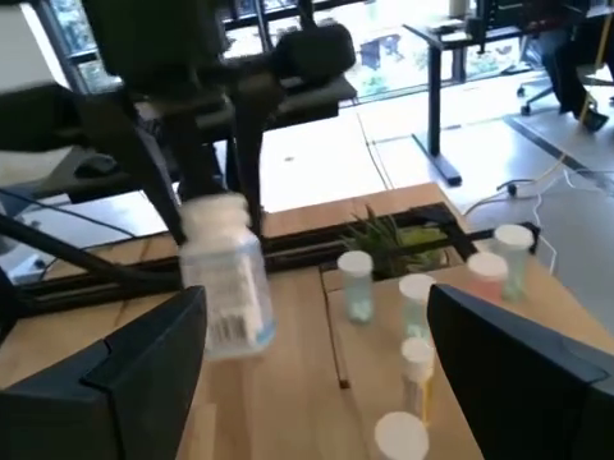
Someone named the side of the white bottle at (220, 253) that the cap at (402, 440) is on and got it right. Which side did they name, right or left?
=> right
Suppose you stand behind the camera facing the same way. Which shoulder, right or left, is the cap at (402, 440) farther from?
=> left
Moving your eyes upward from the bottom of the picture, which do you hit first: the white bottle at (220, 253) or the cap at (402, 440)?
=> the cap
